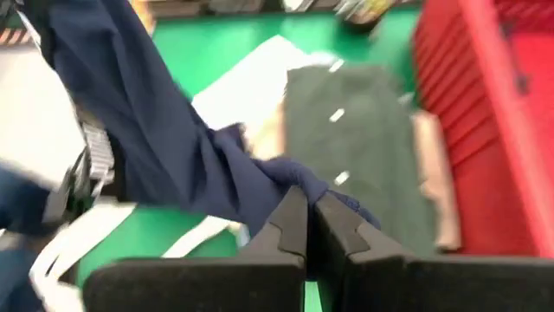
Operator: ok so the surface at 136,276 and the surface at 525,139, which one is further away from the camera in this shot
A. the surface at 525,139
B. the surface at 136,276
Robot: A
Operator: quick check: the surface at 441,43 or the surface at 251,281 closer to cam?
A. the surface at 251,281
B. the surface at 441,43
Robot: A
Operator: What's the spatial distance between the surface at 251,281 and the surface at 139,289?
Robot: 1.4 cm
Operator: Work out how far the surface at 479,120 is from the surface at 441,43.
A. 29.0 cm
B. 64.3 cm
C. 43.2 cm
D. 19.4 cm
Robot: D
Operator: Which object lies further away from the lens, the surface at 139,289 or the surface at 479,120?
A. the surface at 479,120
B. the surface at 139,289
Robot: A
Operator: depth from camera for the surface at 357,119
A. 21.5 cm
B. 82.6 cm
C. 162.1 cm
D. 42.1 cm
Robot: D
